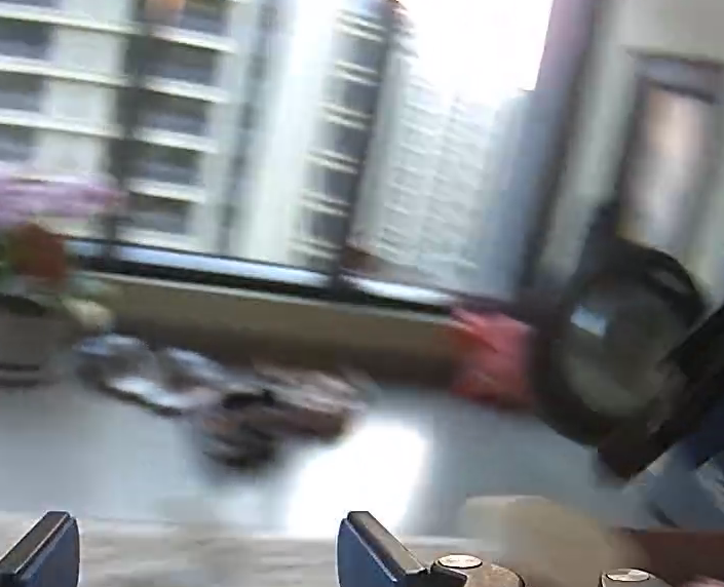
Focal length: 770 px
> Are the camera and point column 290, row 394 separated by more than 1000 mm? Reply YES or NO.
YES
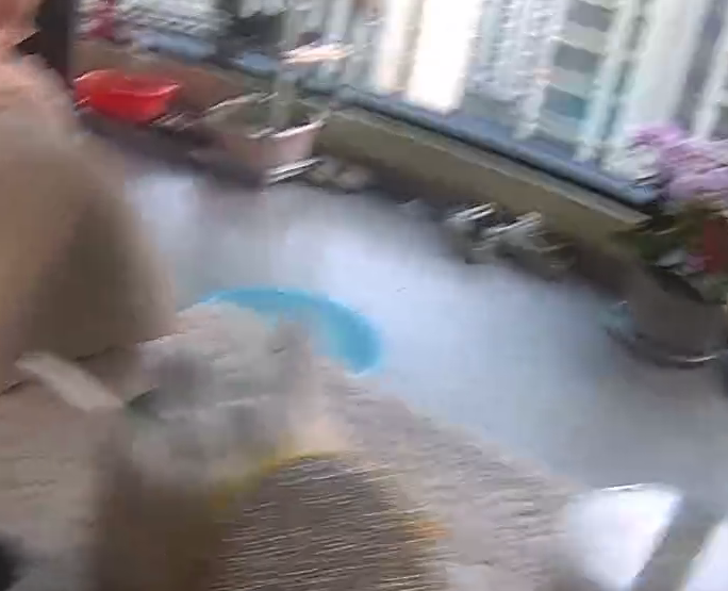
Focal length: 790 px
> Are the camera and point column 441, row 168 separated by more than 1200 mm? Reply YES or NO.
YES
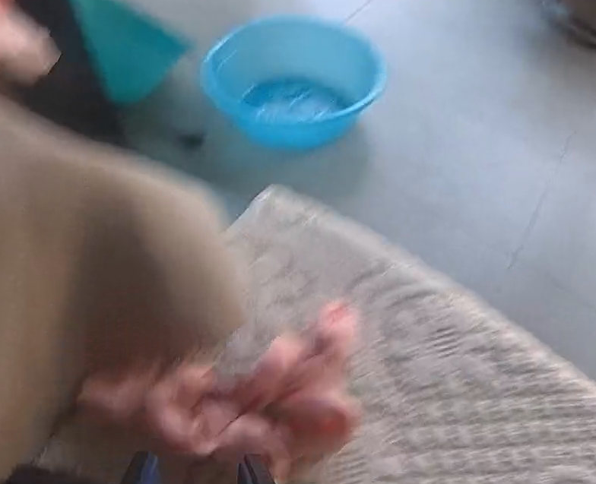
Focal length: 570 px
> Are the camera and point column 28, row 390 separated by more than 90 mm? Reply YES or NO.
YES
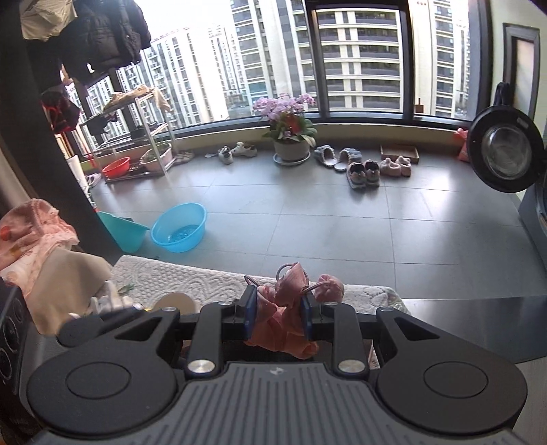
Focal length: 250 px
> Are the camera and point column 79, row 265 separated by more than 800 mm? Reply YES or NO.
NO
